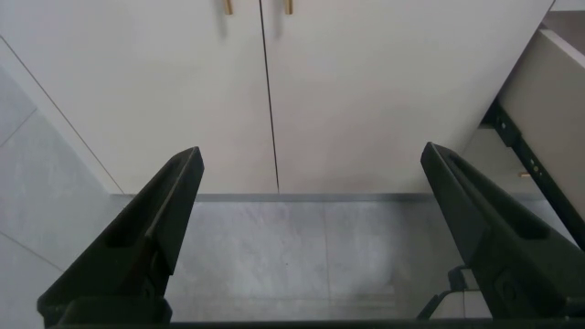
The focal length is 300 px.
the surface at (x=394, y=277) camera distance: 69.6 centimetres
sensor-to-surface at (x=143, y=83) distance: 49.7 centimetres
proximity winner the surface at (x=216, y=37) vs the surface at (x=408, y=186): the surface at (x=216, y=37)
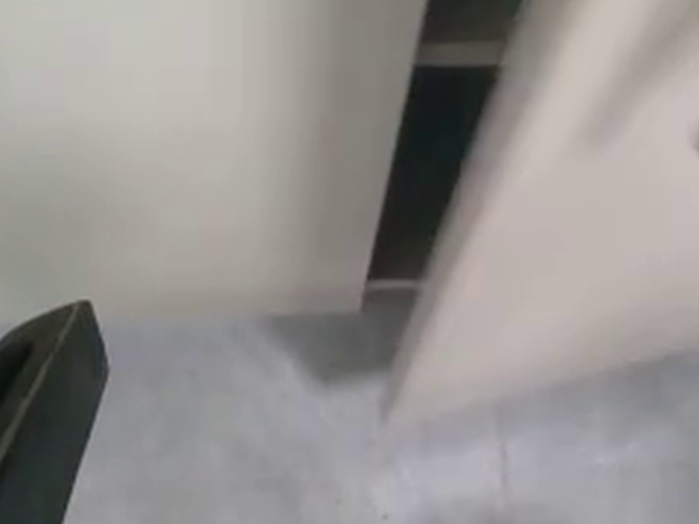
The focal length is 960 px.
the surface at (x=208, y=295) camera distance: 63.6 centimetres
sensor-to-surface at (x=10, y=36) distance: 36.6 centimetres
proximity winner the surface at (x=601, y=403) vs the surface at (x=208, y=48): the surface at (x=208, y=48)
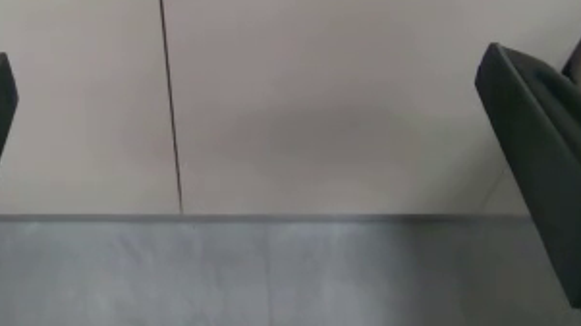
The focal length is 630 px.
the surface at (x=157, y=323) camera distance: 86.1 centimetres
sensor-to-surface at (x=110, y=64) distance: 59.7 centimetres
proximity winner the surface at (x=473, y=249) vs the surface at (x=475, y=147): the surface at (x=475, y=147)
